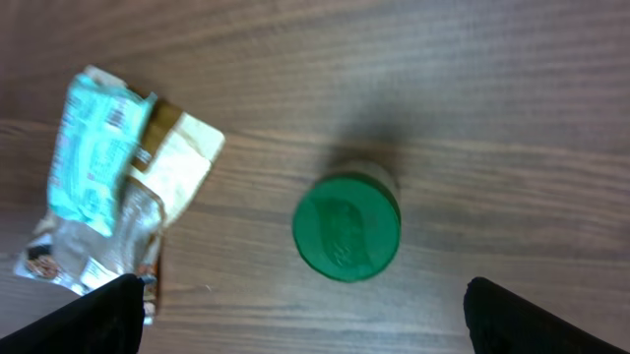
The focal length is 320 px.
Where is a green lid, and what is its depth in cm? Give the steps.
Pixel: (346, 217)
Edges: (293, 227), (400, 227)
Apparent size = 400 - 293 = 107 px
Physical size ≈ 6.3 cm
Distance = focal length × physical size / apparent size = 320 × 6.3 / 107 = 18.8 cm
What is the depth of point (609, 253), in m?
0.23
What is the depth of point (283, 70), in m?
0.27
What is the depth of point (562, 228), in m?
0.24
